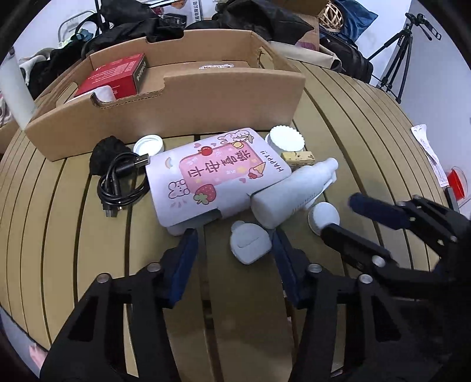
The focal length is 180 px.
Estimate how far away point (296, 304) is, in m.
0.063
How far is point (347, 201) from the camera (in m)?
0.158
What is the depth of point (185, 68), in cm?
25.4
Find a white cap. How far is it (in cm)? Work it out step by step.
Pixel: (249, 245)
Opposite edges: (231, 251), (263, 228)
Size in the image = √((263 − 231)² + (251 − 228)²) = 39 px
True size ≈ 2.7 cm
Depth = focal length × true size ÷ size in the image = 180 × 2.7 ÷ 39 = 12.5 cm
